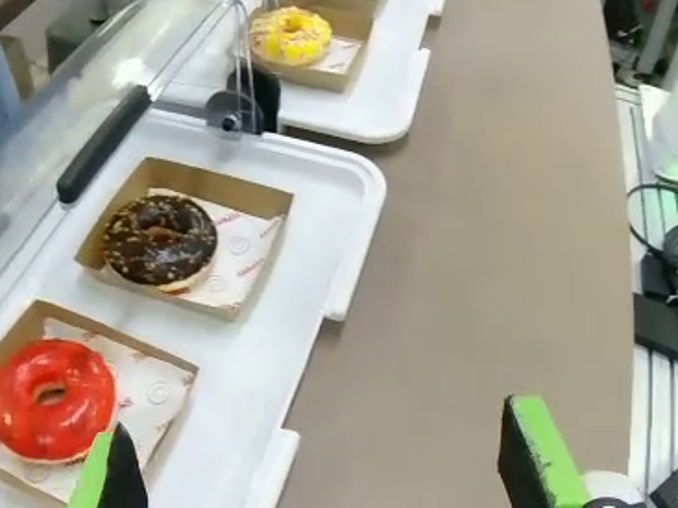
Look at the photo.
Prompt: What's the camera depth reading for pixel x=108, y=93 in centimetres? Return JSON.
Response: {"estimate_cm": 39.2}

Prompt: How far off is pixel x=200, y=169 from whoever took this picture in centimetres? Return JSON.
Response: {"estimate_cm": 56.5}

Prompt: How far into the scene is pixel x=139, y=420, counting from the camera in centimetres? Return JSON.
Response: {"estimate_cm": 43.9}

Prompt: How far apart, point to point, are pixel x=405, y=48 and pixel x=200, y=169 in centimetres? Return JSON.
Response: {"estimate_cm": 33.5}

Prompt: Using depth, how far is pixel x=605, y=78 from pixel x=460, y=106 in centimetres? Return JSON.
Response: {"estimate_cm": 22.9}

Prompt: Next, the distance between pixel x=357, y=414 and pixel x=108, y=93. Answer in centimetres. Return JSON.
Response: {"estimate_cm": 27.9}

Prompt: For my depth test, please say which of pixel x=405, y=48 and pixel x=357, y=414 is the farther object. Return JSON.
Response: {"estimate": "pixel x=405, y=48"}

